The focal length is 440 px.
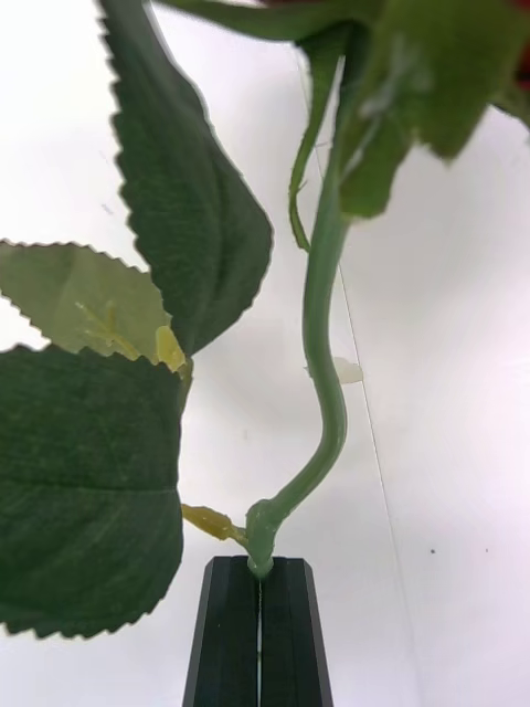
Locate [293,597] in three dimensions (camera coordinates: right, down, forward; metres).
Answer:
(0.006, 0.050, 0.089)

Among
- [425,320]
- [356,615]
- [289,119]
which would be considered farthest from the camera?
[356,615]

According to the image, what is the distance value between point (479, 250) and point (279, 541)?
141mm

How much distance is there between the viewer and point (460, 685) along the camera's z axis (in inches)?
8.46

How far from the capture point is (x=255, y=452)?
16.8 centimetres

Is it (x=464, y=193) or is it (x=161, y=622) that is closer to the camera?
(x=464, y=193)

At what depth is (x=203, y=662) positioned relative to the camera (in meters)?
0.074

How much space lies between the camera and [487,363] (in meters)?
0.175

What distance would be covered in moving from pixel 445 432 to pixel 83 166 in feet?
0.550

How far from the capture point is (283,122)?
143mm

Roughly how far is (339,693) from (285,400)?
0.152 m

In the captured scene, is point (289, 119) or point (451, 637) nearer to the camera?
point (289, 119)

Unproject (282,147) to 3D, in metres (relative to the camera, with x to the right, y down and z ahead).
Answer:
(0.007, -0.069, 0.145)

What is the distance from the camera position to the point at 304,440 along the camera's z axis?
0.170 meters

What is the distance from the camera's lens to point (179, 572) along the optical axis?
0.578 ft

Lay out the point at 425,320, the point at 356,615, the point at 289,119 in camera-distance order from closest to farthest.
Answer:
the point at 289,119, the point at 425,320, the point at 356,615

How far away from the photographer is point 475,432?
0.596 ft

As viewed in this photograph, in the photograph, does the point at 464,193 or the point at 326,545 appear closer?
the point at 464,193

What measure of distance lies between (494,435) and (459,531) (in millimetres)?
47

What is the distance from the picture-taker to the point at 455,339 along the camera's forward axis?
6.71 inches

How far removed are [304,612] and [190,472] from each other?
89 millimetres

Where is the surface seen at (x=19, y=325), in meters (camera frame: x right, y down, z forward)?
(-0.082, -0.010, 0.145)
